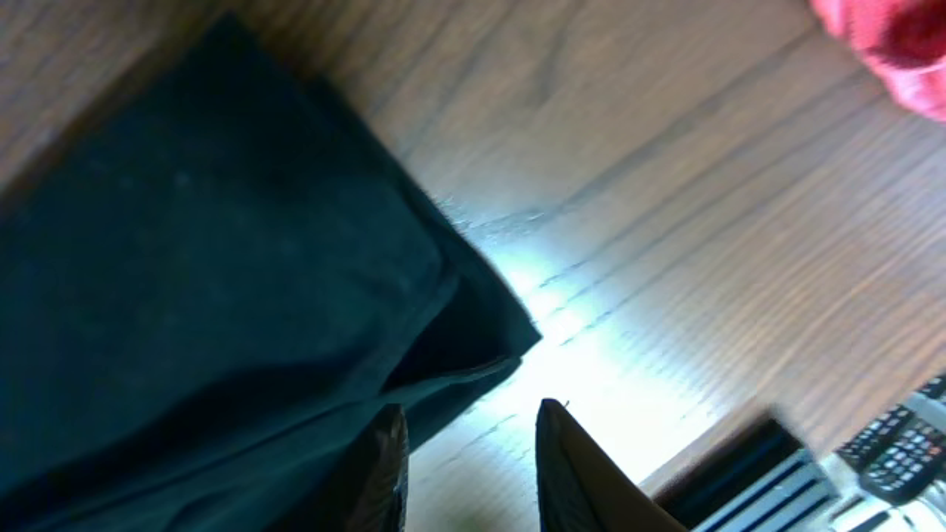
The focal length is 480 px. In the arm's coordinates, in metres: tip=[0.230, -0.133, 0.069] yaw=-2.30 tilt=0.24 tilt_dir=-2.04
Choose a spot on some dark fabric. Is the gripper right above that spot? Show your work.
Dark fabric: pixel (252, 294)
Spot straight below the gripper: (416, 281)
Gap right in the picture ≈ -0.055 m
Gap up in the picture ≈ 0.000 m
Picture right, in the arm's axes = (cos(yaw), sin(yaw)) = (cos(-2.30), sin(-2.30)) = (-0.666, -0.746)
Picture up, in the arm's axes = (-sin(yaw), cos(yaw)) = (0.746, -0.666)
Move = gap right * picture right + gap up * picture up = -0.055 * (-0.666, -0.746) + 0.000 * (0.746, -0.666) = (0.037, 0.041) m
Target = tip + move = (0.230, -0.133) + (0.037, 0.041) = (0.267, -0.092) m
Length of the move = sqrt(0.037^2 + 0.041^2) = 0.055 m
Lined up (within 0.02 m)? 0.055 >= 0.02, so no
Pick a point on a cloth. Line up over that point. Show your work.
Cloth: pixel (892, 30)
Spot straight below the gripper: (416, 281)
Gap right in the picture ≈ 0.160 m
Gap up in the picture ≈ 0.083 m
Picture right, in the arm's axes = (cos(yaw), sin(yaw)) = (cos(-2.30), sin(-2.30)) = (-0.666, -0.746)
Picture up, in the arm's axes = (-sin(yaw), cos(yaw)) = (0.746, -0.666)
Move = gap right * picture right + gap up * picture up = 0.160 * (-0.666, -0.746) + 0.083 * (0.746, -0.666) = (-0.045, -0.175) m
Target = tip + move = (0.230, -0.133) + (-0.045, -0.175) = (0.185, -0.308) m
Length of the move = sqrt((-0.045)^2 + (-0.175)^2) = 0.181 m
Lined up before moving (within 0.02 m)? 0.181 >= 0.02, so no
